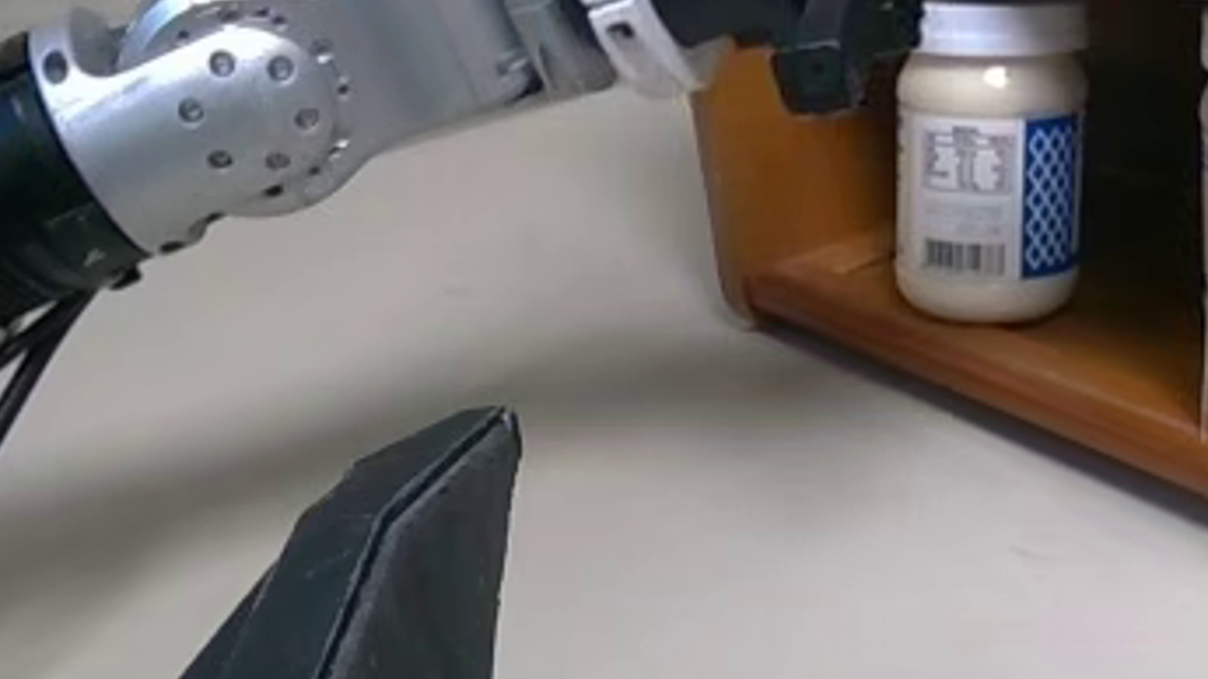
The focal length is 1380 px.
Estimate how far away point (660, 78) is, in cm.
28.8
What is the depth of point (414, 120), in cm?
29.9
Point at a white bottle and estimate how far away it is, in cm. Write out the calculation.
Location: (996, 82)
Opposite edges: (992, 1), (992, 320)
Apparent size = 320 − 1 = 319 px
Physical size ≈ 8.8 cm
Depth = focal length × physical size / apparent size = 1380 × 8.8 / 319 = 38.1 cm
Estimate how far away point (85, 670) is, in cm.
30.5
